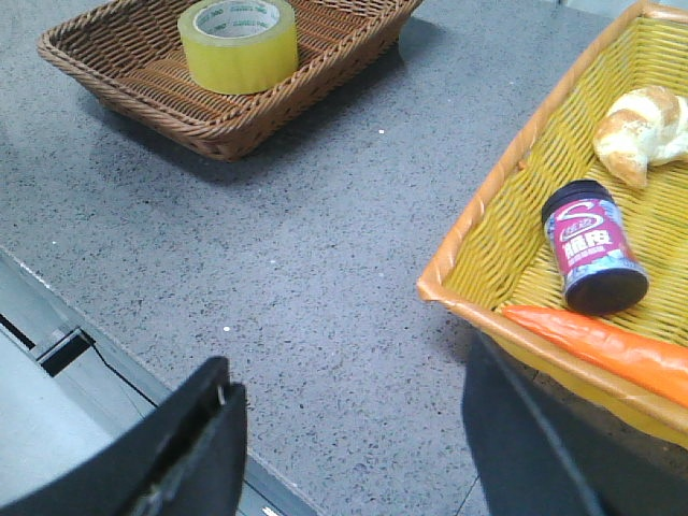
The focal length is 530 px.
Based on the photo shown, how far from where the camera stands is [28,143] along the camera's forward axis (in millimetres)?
490

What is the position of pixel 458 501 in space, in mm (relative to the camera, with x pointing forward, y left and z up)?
(280, -62, -134)

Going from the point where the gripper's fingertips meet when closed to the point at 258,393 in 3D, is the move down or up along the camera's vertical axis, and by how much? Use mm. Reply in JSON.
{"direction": "down", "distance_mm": 58}

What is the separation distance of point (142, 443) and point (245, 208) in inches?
14.09

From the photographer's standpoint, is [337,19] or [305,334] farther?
[337,19]

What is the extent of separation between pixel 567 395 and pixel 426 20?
480mm

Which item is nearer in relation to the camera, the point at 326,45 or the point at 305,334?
the point at 305,334

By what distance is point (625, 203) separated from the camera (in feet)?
1.353

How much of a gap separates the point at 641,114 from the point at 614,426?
0.239 metres

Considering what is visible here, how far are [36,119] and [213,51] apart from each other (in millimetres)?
190

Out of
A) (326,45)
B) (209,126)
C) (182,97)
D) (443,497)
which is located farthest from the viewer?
(326,45)

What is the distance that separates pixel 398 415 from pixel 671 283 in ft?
0.687

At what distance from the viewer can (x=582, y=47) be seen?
23.10 inches

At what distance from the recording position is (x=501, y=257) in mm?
347

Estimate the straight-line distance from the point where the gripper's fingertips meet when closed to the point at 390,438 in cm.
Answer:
20.3

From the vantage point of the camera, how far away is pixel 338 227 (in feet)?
1.354

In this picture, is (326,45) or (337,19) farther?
(337,19)

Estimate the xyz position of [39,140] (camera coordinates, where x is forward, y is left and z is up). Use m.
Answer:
(0.492, 0.278, 0.097)

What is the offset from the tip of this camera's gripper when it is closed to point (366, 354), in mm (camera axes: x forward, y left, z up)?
(222, -13, -38)

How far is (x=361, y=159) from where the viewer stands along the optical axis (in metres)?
0.466

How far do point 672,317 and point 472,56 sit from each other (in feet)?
1.162

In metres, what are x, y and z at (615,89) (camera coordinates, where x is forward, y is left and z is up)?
(0.466, -0.240, 0.136)

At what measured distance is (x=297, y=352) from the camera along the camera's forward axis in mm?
340

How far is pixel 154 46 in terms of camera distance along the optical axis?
0.561m

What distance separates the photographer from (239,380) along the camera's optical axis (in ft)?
1.076

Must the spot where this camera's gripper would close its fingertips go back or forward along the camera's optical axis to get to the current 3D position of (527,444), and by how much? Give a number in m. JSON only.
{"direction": "back", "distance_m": 0.036}

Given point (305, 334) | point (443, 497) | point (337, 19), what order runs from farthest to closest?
point (337, 19) > point (305, 334) > point (443, 497)
